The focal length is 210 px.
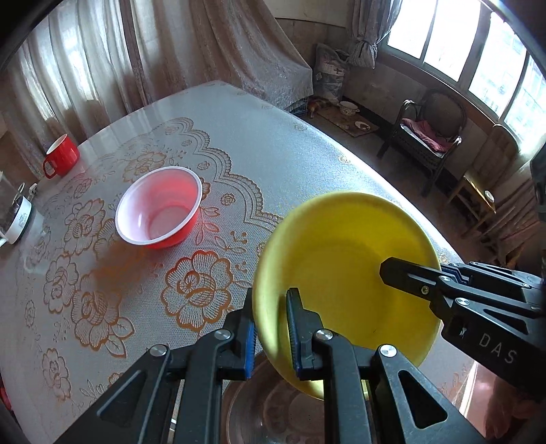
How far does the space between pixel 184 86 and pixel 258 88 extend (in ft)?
1.862

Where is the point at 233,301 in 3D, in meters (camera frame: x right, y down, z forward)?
(-0.041, 0.068, 0.217)

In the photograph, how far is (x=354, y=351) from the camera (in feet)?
0.213

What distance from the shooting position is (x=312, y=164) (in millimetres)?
328

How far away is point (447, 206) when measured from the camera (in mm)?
1327

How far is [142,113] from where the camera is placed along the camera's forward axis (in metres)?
0.443

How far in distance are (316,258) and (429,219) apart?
163.6 centimetres

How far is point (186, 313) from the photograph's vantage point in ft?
0.678

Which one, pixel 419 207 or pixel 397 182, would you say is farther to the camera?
pixel 397 182

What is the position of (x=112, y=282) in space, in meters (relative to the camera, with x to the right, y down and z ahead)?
(-0.212, 0.059, 0.216)

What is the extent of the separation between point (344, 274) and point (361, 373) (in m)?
0.080

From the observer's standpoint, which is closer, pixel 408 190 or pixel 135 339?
pixel 135 339

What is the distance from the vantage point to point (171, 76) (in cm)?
107.7

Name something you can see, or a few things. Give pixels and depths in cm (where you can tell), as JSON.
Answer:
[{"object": "metal plate", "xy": [273, 410], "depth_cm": 15.8}, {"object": "chair", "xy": [430, 136], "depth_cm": 123.8}, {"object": "red bowl", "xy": [158, 206], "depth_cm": 26.2}, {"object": "red mug", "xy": [61, 155]}, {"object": "yellow bowl", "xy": [345, 259], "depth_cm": 13.7}]

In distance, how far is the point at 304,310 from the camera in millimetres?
94

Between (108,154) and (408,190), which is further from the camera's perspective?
(408,190)

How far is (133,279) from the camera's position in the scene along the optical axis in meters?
0.221

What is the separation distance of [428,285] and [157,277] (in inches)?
10.31
